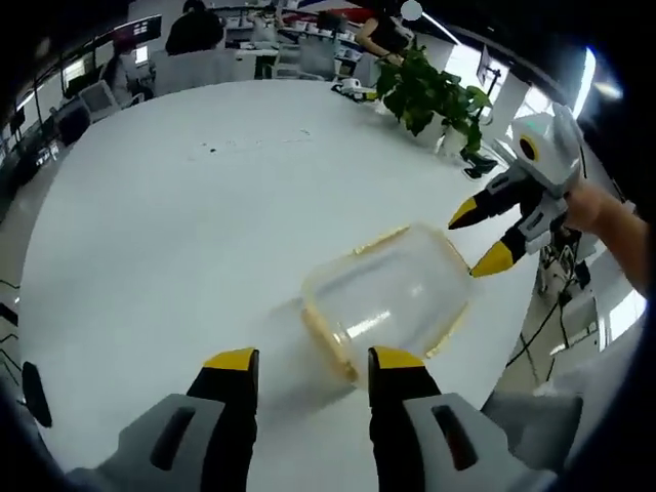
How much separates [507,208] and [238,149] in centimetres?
43.2

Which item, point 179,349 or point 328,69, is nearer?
point 179,349

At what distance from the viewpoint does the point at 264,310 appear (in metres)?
0.205

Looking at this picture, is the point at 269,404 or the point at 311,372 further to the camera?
the point at 311,372

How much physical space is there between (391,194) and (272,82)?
0.731 metres

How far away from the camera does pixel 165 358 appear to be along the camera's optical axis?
0.148 m

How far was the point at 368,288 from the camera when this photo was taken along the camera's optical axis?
0.246 m

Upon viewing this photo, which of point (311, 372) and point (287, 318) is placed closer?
point (311, 372)

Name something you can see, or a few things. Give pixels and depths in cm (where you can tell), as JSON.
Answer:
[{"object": "clear plastic food container", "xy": [386, 296]}, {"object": "potted green plant", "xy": [436, 97], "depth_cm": 41.7}, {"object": "white round table", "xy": [183, 224], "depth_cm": 23.5}]

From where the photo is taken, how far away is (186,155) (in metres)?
0.312

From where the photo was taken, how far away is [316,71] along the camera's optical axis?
159.8 centimetres

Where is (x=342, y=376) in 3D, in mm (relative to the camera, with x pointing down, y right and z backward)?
(124, 19, -183)

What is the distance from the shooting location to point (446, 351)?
0.218 m

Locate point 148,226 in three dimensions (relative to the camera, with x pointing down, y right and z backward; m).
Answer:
(-0.030, -0.235, -0.220)

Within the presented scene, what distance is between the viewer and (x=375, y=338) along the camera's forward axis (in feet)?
0.697

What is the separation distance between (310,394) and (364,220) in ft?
0.764

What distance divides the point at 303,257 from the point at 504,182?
260 millimetres

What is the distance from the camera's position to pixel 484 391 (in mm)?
191
